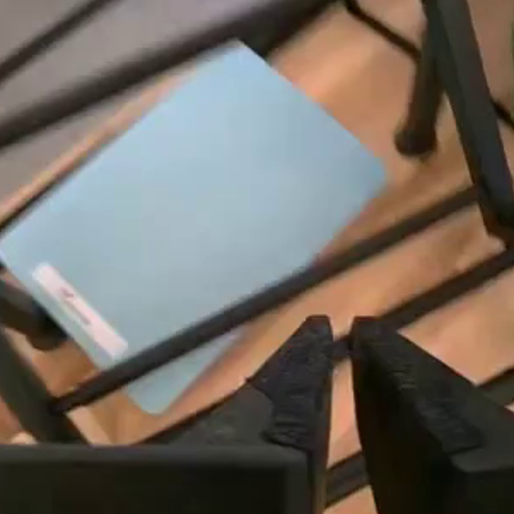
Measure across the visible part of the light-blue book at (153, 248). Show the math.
Actual size ≈ 23.0 cm
Opposite edges: (62, 326), (320, 107)
Apparent size = √((320 - 62)² + (326 - 107)²) = 338 px
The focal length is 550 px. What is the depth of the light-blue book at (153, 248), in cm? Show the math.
Distance = focal length × actual size / apparent size = 550 × 23.0 / 338 = 37.4 cm
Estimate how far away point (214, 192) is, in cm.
37.8
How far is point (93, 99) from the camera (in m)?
0.246
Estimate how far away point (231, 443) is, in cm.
6.0
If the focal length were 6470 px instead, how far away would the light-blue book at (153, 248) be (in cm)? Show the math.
Distance = focal length × actual size / apparent size = 6470 × 23.0 / 338 = 440.3 cm
